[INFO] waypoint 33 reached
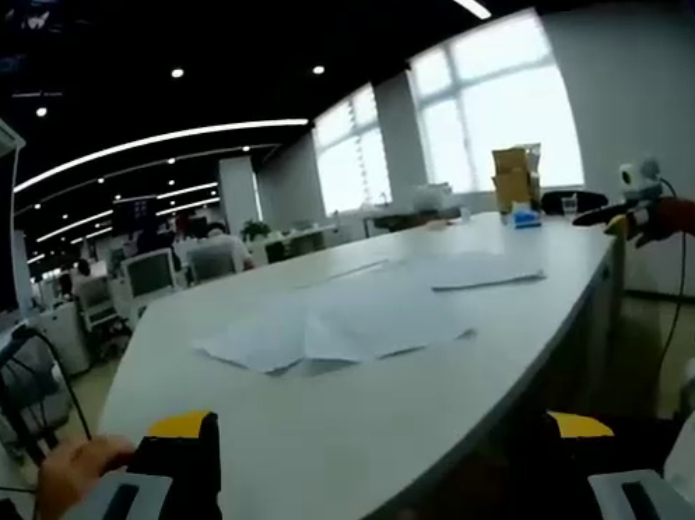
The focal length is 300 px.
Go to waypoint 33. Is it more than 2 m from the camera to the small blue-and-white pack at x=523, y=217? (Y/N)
N
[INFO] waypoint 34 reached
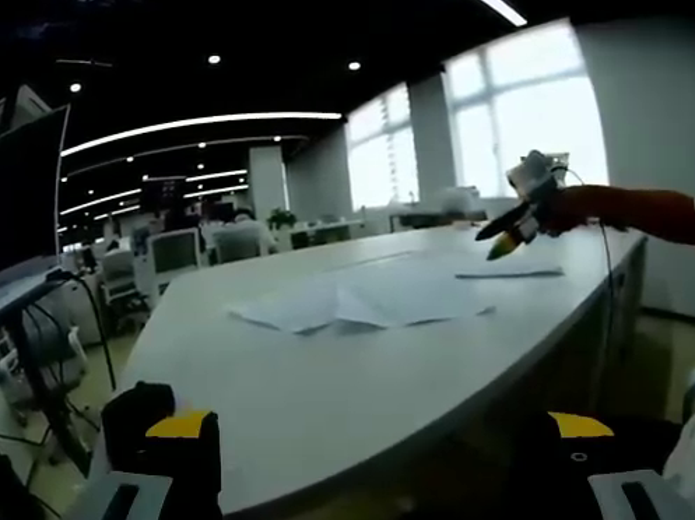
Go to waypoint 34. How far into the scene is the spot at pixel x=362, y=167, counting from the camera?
That's 4.78 m.
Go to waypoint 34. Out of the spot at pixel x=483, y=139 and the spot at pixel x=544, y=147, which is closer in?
the spot at pixel x=544, y=147
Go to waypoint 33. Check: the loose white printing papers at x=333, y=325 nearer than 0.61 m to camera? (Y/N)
Y
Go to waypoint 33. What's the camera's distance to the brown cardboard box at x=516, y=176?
1.54 m from the camera.
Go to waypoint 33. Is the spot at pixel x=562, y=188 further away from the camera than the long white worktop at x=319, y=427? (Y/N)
Y
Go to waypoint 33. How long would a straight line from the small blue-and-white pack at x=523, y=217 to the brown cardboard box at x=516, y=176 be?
roughly 0.65 m
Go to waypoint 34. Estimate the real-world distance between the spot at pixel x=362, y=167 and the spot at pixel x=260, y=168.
Straight line: 2.35 m.
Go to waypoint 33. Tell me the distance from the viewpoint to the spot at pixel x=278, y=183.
About 6.42 m from the camera.
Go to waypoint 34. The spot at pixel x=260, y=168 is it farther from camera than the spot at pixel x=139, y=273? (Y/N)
Y
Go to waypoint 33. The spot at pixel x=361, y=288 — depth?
About 0.59 m from the camera.
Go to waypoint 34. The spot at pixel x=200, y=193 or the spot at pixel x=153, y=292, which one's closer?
The closer one is the spot at pixel x=153, y=292.
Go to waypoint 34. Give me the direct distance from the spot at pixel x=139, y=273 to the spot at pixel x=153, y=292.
Straight line: 1.45 m.
